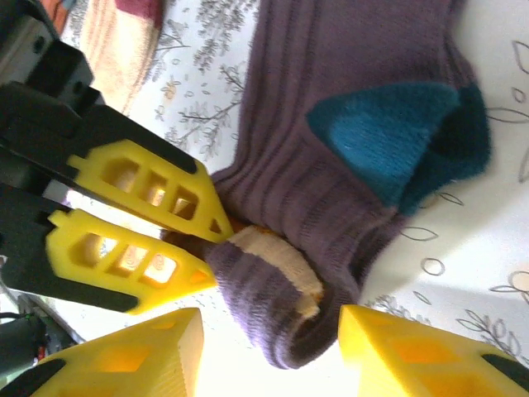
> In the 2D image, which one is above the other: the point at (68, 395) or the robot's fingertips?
the robot's fingertips
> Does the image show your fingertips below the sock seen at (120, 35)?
yes
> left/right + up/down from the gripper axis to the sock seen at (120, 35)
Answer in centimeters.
left 9.1 and up 8.0
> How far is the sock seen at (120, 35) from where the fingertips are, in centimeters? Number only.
19.5
